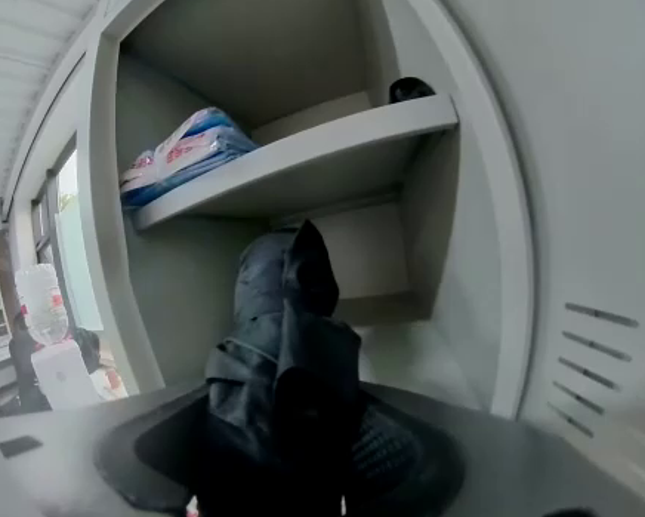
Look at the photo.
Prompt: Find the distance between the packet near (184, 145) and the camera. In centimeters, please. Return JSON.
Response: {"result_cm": 13.3}

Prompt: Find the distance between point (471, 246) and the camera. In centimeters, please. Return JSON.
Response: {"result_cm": 14.6}

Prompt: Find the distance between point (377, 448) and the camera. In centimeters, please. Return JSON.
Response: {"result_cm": 7.3}

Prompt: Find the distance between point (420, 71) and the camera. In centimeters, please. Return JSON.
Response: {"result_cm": 13.4}

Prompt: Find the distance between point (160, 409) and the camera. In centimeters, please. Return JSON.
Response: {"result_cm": 5.8}

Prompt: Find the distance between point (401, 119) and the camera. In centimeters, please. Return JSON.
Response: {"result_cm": 12.0}

